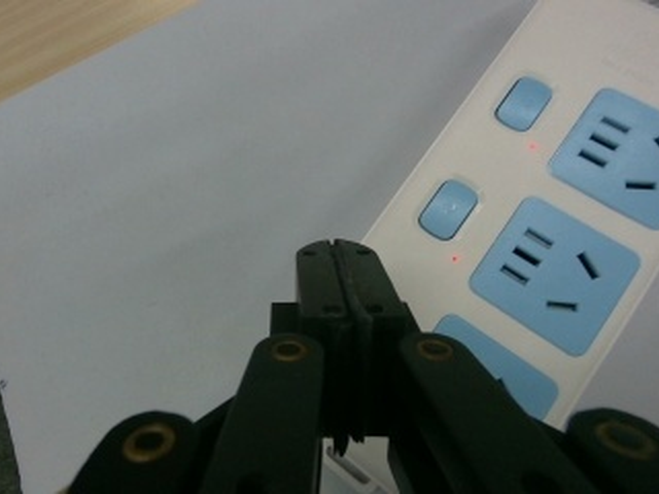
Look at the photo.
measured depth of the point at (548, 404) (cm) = 11.9
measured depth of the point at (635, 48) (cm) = 14.3
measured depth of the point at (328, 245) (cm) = 12.0
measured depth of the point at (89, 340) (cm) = 16.3
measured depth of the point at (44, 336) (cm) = 16.5
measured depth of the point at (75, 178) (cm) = 18.2
